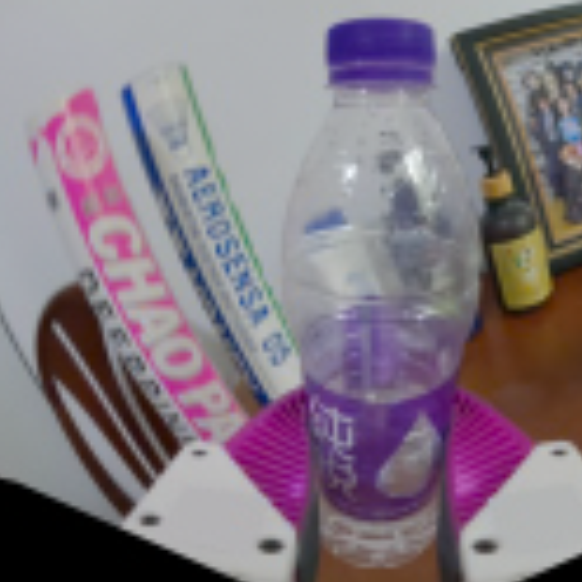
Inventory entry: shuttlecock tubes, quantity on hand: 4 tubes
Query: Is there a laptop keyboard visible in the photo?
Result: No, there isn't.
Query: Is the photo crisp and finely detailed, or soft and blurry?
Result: The photo is soft and somewhat blurry.
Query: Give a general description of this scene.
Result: A clear plastic bottle with a purple cap and label stands in front, between the white and magenta parts of a gripper. Behind it are two printed tubes, a brown slatted object, a dark pump bottle and a framed group picture. A pale wall and a brown wooden surface make up the background.
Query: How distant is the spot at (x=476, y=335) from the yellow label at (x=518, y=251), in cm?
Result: about 11.4 cm
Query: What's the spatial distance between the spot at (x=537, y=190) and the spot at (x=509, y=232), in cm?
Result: about 10.9 cm
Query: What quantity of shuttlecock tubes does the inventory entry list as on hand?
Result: The entry lists 4 tubes on hand.
